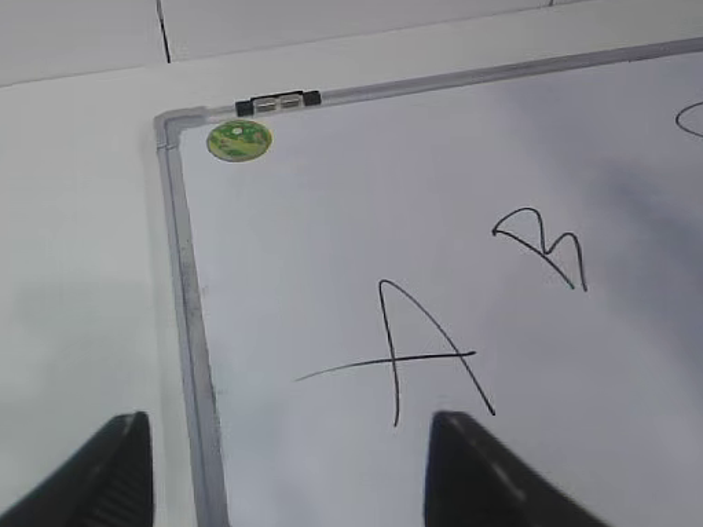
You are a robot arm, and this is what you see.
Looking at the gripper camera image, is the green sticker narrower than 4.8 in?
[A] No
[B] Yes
B

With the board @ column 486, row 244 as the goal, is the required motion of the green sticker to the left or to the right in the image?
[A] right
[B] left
A

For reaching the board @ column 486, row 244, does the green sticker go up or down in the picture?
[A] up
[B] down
B

